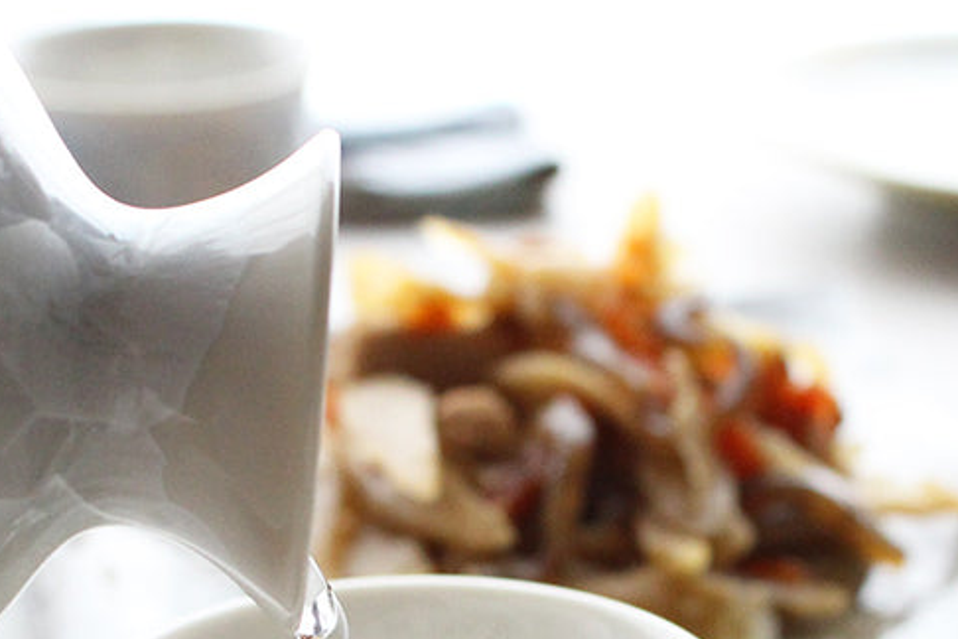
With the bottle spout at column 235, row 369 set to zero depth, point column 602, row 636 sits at 6 cm.
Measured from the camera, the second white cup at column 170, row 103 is 61 cm away.
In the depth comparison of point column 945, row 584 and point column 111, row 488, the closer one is point column 111, row 488.
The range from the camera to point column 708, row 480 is 48 cm.
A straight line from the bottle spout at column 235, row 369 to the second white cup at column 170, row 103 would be 34 cm long.
